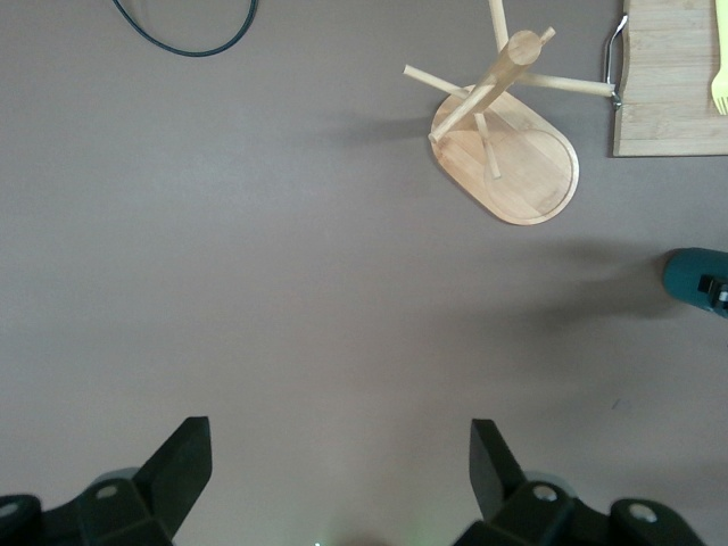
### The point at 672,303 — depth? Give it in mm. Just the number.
627

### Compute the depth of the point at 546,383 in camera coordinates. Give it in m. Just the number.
0.655

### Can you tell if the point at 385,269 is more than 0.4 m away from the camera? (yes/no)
yes

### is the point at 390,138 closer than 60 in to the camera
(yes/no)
yes

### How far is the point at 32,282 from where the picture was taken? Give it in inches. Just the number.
26.2

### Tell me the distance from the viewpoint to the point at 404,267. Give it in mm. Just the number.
636

